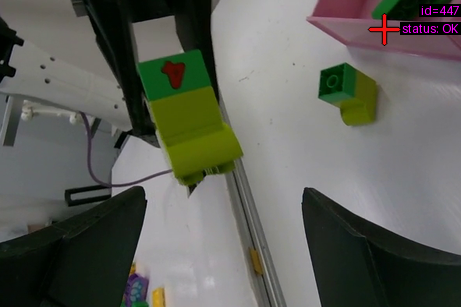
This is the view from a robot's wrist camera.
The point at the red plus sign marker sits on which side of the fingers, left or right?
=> Should be right.
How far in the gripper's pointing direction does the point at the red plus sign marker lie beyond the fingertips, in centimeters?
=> Something like 18.0 centimeters.
